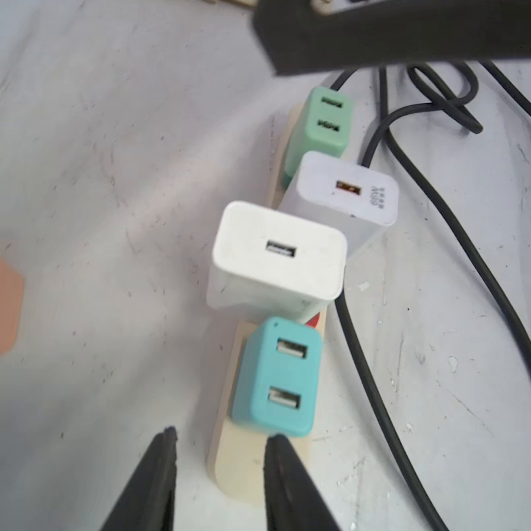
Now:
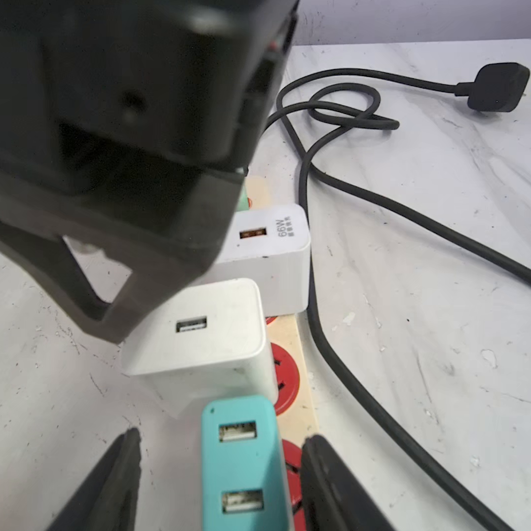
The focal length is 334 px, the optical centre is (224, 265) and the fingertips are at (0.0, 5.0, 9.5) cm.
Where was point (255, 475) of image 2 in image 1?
[298, 384]
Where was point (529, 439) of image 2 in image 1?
[451, 428]
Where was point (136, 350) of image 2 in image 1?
[227, 247]
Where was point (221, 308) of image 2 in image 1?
[311, 247]
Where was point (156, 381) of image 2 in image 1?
[233, 280]
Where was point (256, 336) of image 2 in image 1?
[334, 284]
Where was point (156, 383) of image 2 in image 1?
[231, 281]
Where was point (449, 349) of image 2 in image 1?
[428, 344]
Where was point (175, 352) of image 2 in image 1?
[262, 266]
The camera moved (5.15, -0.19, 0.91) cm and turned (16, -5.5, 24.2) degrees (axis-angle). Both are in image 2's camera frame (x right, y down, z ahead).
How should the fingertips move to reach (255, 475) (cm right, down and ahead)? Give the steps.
Same point in image 1: (298, 384)
Lens distortion: small
Without the rotation = (298, 384) rotated by (-16, 5.5, -24.2) degrees = (417, 449)
Shift in x = 417 - 255 = 162 px
Pixels from centre = 417 - 224 = 193 px
Depth = (focal length * move right - pixels from centre * move ahead) / shift = (334 * 5.15 - 193 * 0.91) / 162 = (1720.1 - 175.63) / 162 = 1544.47 / 162 = 9.5 cm
Right of the camera ~ 0.9 cm
Down from the camera ~ 5.6 cm
From the fingertips = (right, down, depth) - fingertips = (0.9, 5.6, 9.5) - (0.0, 5.0, 9.5) = (0.9, 0.6, 0.0) cm
Between the fingers? yes
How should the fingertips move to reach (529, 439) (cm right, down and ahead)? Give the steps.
Same point in image 1: (451, 428)
Lens distortion: small, but non-square pixels can throw off triangulation
Depth ~ 15.5 cm
Right of the camera ~ 14.2 cm
Down from the camera ~ 7.6 cm
From the fingertips = (right, down, depth) - fingertips = (14.2, 7.6, 15.5) - (0.0, 5.0, 9.5) = (14.2, 2.6, 6.0) cm
Between the fingers? no
